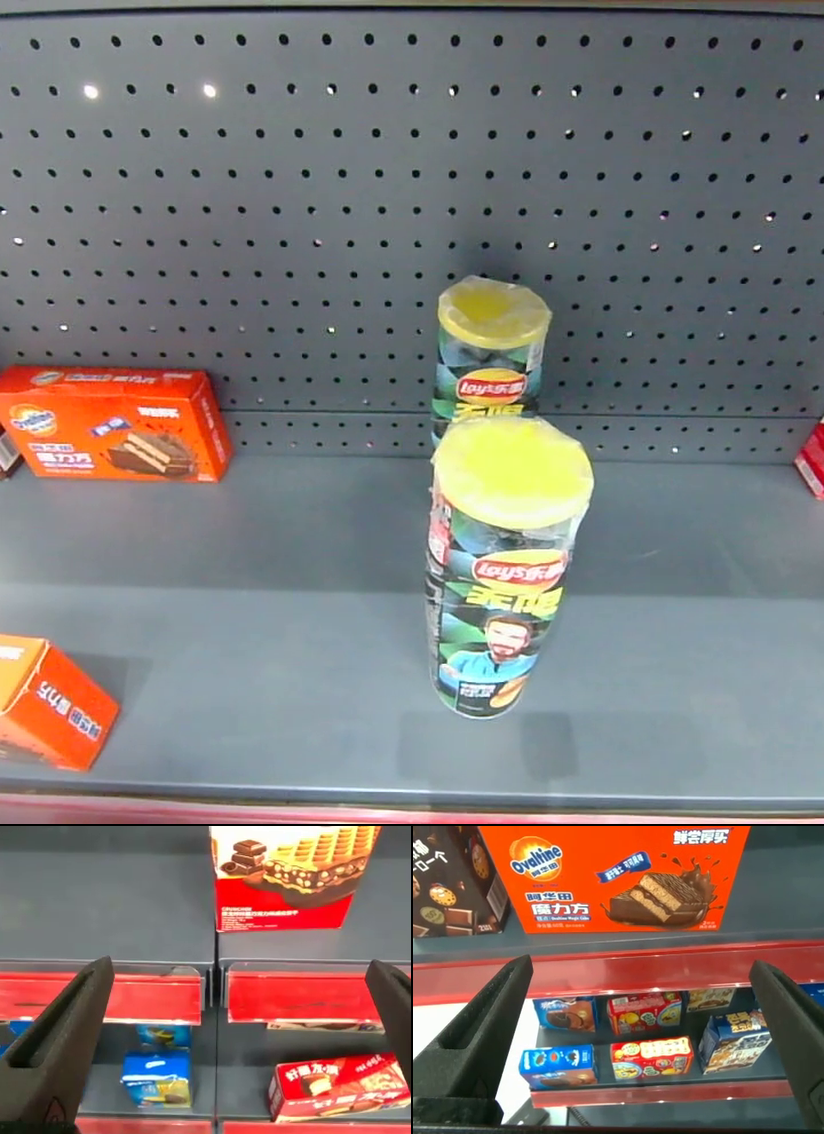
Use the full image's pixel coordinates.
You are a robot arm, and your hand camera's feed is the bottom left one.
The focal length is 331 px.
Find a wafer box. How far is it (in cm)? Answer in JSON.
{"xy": [296, 858], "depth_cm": 20.3}
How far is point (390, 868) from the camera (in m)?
0.296
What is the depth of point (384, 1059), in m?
0.496
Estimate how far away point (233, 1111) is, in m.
0.566
